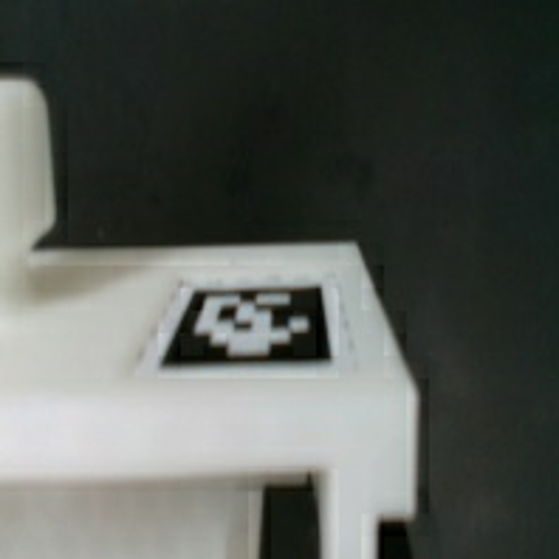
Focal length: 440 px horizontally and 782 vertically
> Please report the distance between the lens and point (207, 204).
approx. 0.128m
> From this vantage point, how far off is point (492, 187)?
approx. 0.123m
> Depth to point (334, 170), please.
approx. 0.124m
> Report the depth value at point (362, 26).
approx. 0.117m
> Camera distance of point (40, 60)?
approx. 0.123m
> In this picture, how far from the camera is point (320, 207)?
approx. 0.126m
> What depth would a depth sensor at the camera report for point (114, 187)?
approx. 0.128m
